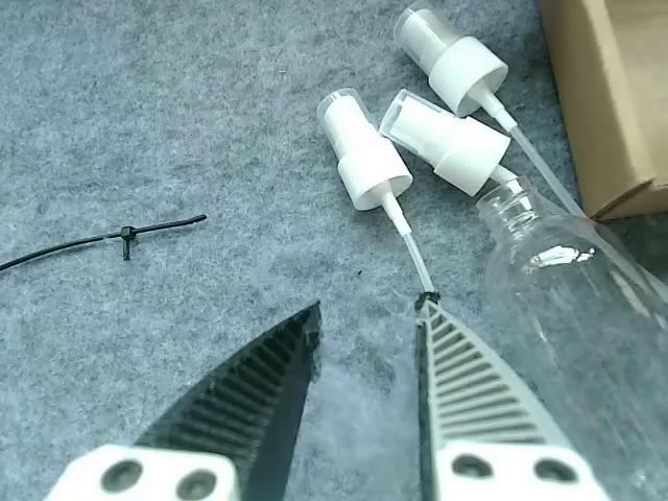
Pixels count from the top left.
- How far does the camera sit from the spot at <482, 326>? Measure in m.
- approximately 0.167 m
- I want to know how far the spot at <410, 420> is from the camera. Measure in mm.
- approximately 166 mm
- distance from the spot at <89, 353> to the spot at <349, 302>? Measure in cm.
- approximately 11.0 cm
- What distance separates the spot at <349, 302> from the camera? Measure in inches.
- approximately 6.9 in
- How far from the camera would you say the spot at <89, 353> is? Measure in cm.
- approximately 19.4 cm
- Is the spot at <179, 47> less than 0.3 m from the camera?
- yes
